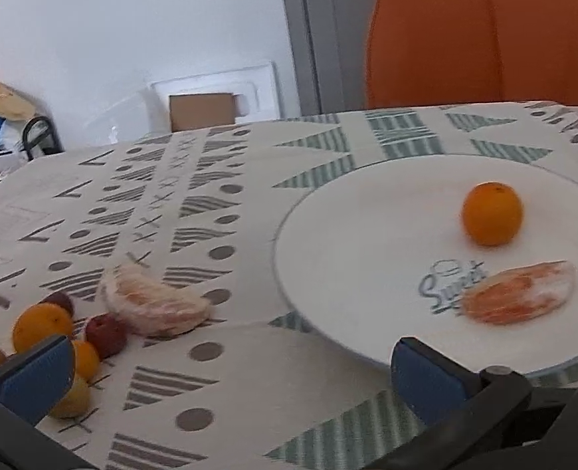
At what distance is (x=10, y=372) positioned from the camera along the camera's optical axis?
0.300 feet

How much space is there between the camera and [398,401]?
21.9 cm

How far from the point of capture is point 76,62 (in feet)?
5.61

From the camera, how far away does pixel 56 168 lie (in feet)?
1.80

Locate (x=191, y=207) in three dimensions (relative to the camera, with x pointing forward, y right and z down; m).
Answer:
(0.402, -0.080, -0.022)

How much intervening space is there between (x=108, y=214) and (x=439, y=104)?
53.5 centimetres

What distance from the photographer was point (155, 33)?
1650 mm

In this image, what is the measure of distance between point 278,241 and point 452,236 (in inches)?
4.70

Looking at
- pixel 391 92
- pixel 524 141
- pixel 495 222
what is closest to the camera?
pixel 495 222

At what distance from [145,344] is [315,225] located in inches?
4.88

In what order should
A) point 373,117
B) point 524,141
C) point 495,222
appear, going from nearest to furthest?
point 495,222 < point 524,141 < point 373,117

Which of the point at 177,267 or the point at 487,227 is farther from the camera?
the point at 177,267

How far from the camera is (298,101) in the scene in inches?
69.33

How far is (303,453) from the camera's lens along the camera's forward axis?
0.20 meters

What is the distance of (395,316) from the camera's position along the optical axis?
0.26m

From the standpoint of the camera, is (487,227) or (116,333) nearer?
(116,333)

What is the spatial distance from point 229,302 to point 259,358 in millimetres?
53

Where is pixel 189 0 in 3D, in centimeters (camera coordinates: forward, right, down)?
(158.4, -33.4, -82.5)

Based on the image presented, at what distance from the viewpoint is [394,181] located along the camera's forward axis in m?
0.34

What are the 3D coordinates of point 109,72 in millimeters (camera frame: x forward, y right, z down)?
(1731, -676, -621)

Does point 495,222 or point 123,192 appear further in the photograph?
point 123,192

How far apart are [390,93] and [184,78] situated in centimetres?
121.3
